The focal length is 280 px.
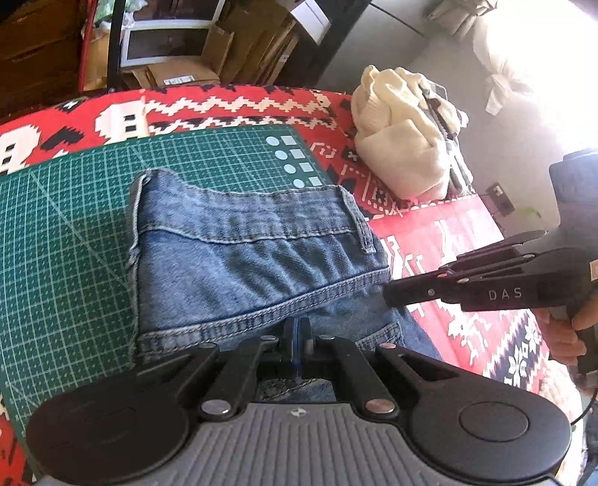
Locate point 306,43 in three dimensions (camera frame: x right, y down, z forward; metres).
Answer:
(0.035, -1.030, 1.020)

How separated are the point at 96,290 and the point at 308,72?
4.610 feet

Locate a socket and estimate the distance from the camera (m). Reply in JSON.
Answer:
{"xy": [499, 193], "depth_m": 1.129}

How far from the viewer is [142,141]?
0.192m

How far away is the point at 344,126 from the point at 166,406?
35.6 centimetres

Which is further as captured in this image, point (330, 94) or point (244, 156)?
point (330, 94)

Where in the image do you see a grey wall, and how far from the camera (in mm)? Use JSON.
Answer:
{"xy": [515, 157], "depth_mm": 995}

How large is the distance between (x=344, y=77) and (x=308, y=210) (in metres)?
1.402

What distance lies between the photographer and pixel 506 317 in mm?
305

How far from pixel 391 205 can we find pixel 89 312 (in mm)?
290

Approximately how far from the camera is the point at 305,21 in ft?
2.793

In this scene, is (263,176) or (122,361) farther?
(263,176)

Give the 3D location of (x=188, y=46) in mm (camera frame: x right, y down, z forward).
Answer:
(-550, -1061, 990)

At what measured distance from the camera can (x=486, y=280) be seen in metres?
0.132

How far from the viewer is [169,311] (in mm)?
113

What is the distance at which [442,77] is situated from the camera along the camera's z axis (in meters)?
1.117

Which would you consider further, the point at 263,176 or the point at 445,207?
the point at 445,207

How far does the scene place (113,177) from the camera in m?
0.168

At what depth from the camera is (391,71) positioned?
0.287 m
